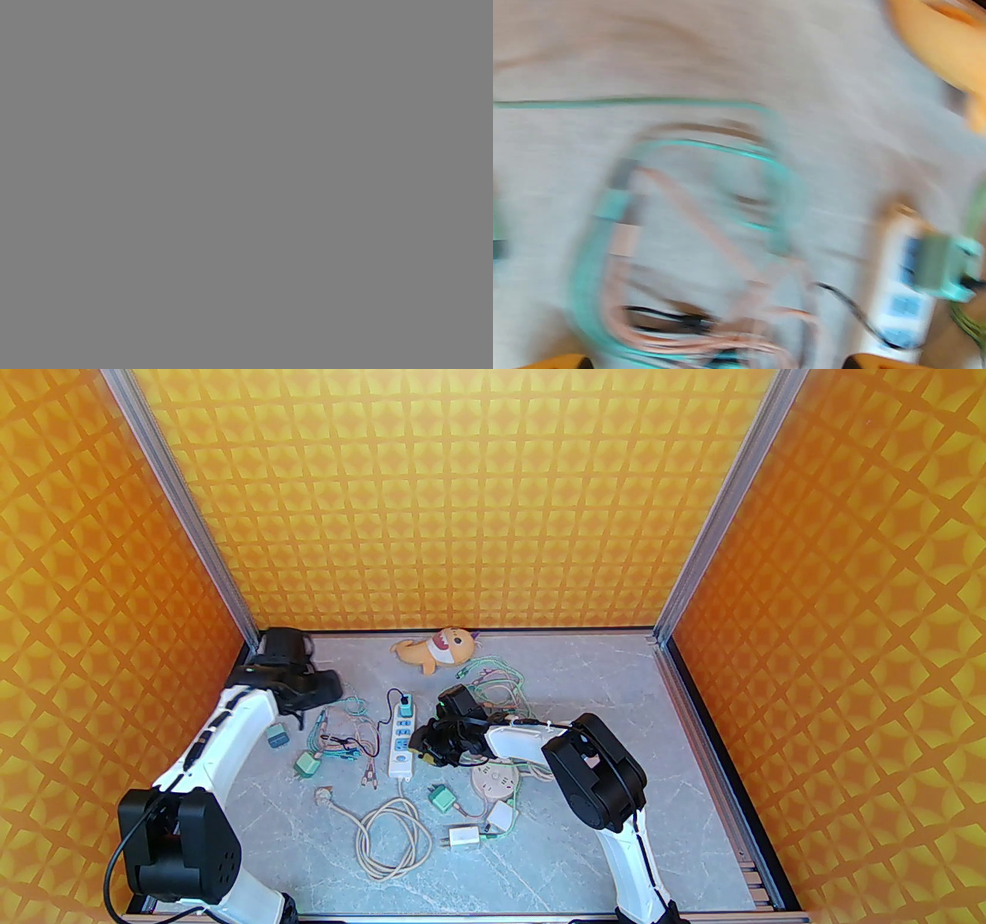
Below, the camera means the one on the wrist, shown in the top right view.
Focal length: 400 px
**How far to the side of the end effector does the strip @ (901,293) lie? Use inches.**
right by 5.8

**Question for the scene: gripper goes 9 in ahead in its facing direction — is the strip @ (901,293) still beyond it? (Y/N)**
N

